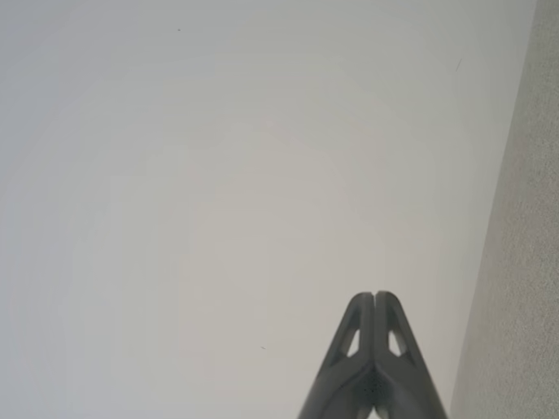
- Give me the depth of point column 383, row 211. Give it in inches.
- Maybe 22.5 in.
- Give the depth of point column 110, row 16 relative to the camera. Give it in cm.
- Around 53.0 cm.
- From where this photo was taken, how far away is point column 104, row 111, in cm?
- Roughly 57.8 cm from the viewpoint.
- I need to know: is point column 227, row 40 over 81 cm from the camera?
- No
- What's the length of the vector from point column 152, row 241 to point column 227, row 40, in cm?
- I'd say 30.5 cm.
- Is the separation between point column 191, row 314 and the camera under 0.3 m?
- No
